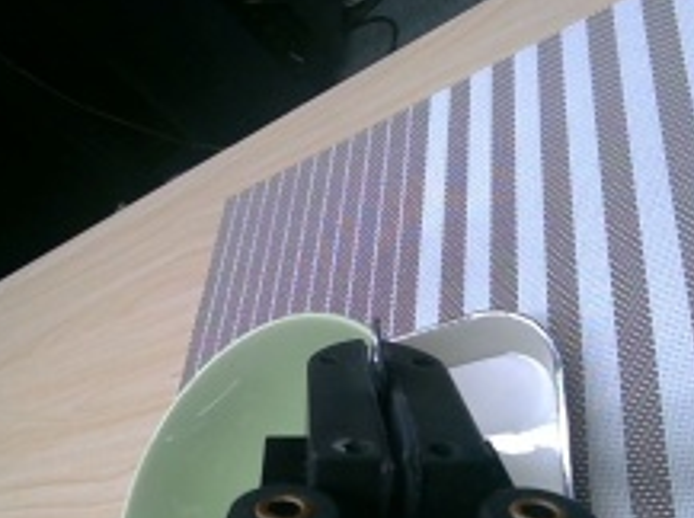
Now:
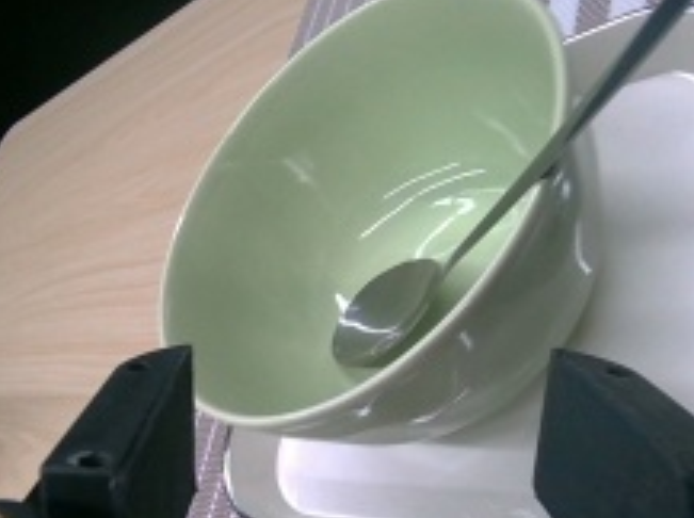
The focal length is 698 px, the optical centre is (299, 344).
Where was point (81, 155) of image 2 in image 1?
[12, 359]
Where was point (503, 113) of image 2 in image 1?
hidden
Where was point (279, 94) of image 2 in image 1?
[207, 387]
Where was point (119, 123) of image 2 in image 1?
[49, 331]
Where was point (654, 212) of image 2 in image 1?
[514, 475]
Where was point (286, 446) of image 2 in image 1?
out of view
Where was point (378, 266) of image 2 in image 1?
hidden
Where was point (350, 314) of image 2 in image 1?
out of view
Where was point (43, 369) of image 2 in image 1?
out of view
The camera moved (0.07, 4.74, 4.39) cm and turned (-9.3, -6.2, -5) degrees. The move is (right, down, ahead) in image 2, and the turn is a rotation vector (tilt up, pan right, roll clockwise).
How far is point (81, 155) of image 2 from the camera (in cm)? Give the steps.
Same point in image 1: (12, 359)
Lens distortion: small
Corrected for the turn = (12, 359) rotated by (9.3, 6.2, 5) degrees = (99, 225)
Shift in y = 225 - 155 = 70 px
Pixels from centre = 225 - 344 = -119 px
Depth = (focal length * move down - pixels from centre * move ahead) / shift = (698 * 4.74 - (-119) * 4.39) / 70 = (3308.52 - (-522.41)) / 70 = 3830.93 / 70 = 54.7 cm
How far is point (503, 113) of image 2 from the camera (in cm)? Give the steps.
Same point in image 1: hidden, so can't triangulate
Depth ≈ 17.9 cm
